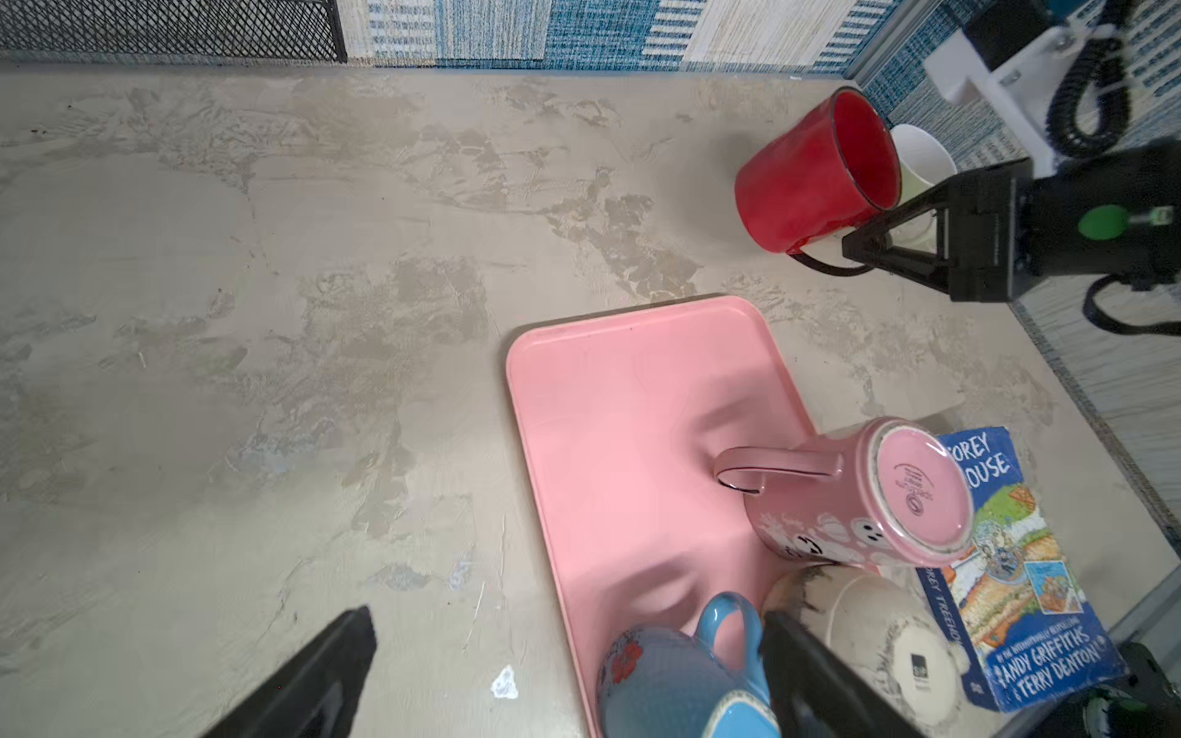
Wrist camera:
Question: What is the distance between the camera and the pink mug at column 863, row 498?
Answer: The z-distance from the camera to the pink mug at column 863, row 498 is 25 centimetres.

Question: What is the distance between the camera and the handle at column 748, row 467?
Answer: The z-distance from the camera to the handle at column 748, row 467 is 31 centimetres.

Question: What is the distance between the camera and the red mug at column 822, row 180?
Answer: The z-distance from the camera to the red mug at column 822, row 180 is 31 centimetres.

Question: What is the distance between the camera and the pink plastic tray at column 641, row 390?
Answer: The z-distance from the camera to the pink plastic tray at column 641, row 390 is 36 centimetres.

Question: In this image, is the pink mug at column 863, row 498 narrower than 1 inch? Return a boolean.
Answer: False

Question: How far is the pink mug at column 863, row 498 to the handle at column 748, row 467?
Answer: From the pink mug at column 863, row 498 to the handle at column 748, row 467 it is 7 centimetres.

